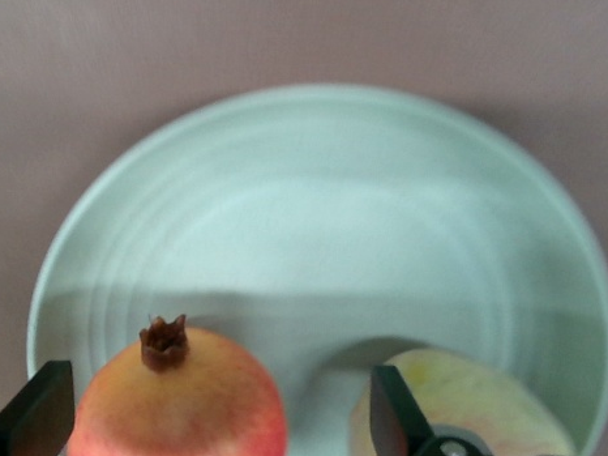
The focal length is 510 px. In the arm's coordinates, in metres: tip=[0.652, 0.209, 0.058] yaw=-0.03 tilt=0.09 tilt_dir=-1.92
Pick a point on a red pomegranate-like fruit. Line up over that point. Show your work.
Red pomegranate-like fruit: pixel (180, 420)
Going straight down, the gripper lands at: (229, 358)
Offset right in the image ~ -0.014 m
Offset up in the image ~ -0.009 m
Image right, in the arm's axes = (cos(yaw), sin(yaw)) = (cos(-0.03), sin(-0.03)) = (1.000, -0.030)
Image up, in the arm's axes = (-sin(yaw), cos(yaw)) = (0.030, 1.000)
Move = offset right * image right + offset up * image up = -0.014 * (1.000, -0.030) + (-0.009) * (0.030, 1.000) = (-0.014, -0.009) m
New position = tip + move = (0.652, 0.209) + (-0.014, -0.009) = (0.638, 0.200) m
Distance to move = sqrt((-0.014)**2 + (-0.009)**2) = 0.017 m
Lined up before the move (within 0.02 m)? 0.017 < 0.02, so yes
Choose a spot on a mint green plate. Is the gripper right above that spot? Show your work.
Mint green plate: pixel (333, 226)
Going straight down, the gripper lands at: (229, 358)
Offset right in the image ~ 0.040 m
Offset up in the image ~ 0.034 m
Image right, in the arm's axes = (cos(yaw), sin(yaw)) = (cos(-0.03), sin(-0.03)) = (1.000, -0.030)
Image up, in the arm's axes = (-sin(yaw), cos(yaw)) = (0.030, 1.000)
Move = offset right * image right + offset up * image up = 0.040 * (1.000, -0.030) + 0.034 * (0.030, 1.000) = (0.041, 0.033) m
New position = tip + move = (0.652, 0.209) + (0.041, 0.033) = (0.693, 0.242) m
Distance to move = sqrt(0.041**2 + 0.033**2) = 0.053 m
Lined up (within 0.02 m)? 0.053 >= 0.02, so no
